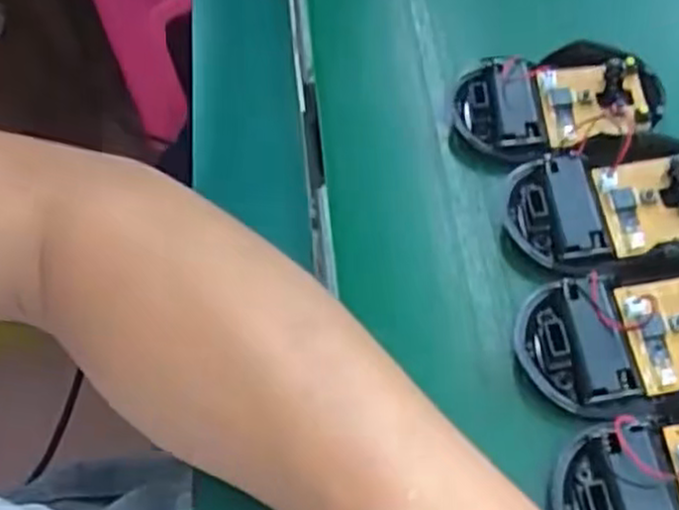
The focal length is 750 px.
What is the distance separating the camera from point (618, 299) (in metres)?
0.280

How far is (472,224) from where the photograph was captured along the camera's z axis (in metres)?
0.324

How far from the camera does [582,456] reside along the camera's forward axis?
249 mm

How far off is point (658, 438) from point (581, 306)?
0.183ft

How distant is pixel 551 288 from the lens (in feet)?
0.933

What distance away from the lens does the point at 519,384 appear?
280mm

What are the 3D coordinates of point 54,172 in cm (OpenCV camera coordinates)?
(-9.0, -2.6, 26.7)

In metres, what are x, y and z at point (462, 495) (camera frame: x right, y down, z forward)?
(0.036, 0.068, 0.206)

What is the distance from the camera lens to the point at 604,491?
0.771ft

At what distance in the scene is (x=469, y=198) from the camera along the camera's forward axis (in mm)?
335

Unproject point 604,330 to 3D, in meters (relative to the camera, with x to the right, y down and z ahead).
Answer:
(0.099, 0.028, 0.268)

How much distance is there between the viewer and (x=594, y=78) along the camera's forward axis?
344mm

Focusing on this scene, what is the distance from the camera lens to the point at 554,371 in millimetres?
270
